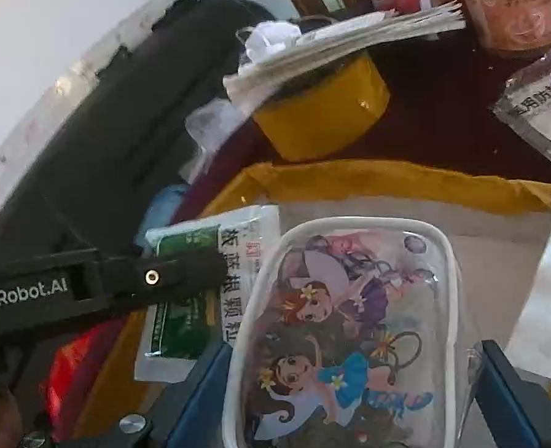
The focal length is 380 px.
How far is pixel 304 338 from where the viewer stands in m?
0.113

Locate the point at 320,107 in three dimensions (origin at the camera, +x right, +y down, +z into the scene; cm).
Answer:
(3.1, -8.5, 26.3)

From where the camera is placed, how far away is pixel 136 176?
3.491ft

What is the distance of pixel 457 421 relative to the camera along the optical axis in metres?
0.080

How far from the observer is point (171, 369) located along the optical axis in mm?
140

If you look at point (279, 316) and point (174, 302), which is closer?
point (279, 316)

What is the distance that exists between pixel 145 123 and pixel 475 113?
1.054 metres

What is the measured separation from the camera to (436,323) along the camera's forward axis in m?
0.100

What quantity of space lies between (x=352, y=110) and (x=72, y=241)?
0.973 metres

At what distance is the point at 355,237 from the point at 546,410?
85 mm

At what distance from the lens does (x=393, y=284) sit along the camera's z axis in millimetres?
114

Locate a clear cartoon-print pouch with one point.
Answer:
(343, 347)

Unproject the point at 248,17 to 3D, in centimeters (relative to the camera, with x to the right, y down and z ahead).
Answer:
(-13.1, -75.8, 124.8)

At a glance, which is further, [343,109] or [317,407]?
[343,109]

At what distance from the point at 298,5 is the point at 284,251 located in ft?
5.344

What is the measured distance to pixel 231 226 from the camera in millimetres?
175

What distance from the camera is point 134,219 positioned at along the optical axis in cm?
103.7

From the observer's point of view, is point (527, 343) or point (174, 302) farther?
point (174, 302)
